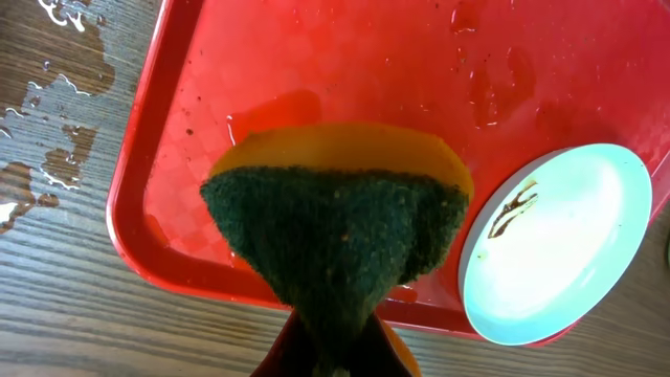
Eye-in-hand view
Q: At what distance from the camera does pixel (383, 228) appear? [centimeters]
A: 7.2 centimeters from the camera.
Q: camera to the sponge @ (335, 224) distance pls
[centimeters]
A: 6.9 centimeters, roughly.
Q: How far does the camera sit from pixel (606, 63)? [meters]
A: About 0.240 meters from the camera.
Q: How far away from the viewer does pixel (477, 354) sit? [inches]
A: About 12.7 inches from the camera.
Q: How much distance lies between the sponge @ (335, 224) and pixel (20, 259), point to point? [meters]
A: That's roughly 0.196 meters.
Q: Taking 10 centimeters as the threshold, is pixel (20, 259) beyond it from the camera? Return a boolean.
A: True
